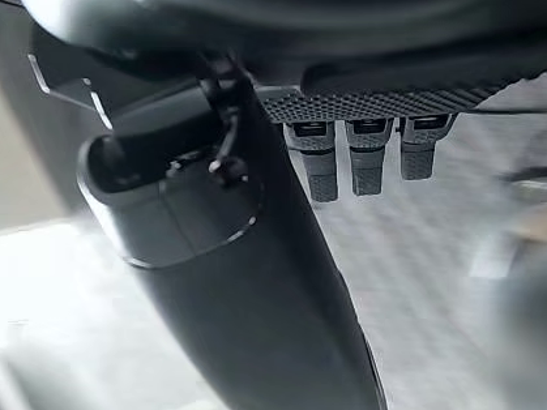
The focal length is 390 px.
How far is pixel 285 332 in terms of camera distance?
0.229 ft

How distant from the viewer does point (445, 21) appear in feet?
0.150

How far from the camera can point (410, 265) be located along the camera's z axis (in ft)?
2.272

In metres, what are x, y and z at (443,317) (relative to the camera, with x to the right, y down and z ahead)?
(0.311, 0.207, 0.672)

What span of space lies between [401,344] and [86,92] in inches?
31.29

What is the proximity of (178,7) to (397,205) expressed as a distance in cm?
68.3

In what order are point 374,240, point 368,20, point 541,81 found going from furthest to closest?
point 374,240 > point 541,81 > point 368,20

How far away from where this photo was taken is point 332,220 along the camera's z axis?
78.5cm

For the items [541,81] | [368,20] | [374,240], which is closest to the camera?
[368,20]

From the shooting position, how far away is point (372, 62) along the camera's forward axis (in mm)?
53

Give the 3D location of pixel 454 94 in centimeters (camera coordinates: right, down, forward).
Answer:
(3.5, -2.2, 7.3)

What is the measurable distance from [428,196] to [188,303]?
0.644 metres

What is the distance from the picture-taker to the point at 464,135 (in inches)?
23.27

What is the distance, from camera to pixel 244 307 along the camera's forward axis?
0.067 metres

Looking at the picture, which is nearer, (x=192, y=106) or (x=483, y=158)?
(x=192, y=106)

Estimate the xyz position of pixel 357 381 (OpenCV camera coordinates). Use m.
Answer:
(0.017, 0.037, 0.078)

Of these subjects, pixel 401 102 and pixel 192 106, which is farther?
pixel 401 102

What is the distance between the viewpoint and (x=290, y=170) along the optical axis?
6.5 centimetres

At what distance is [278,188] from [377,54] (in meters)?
0.024

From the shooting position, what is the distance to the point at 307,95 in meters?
0.066

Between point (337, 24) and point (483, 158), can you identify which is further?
point (483, 158)

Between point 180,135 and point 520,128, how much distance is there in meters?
0.619
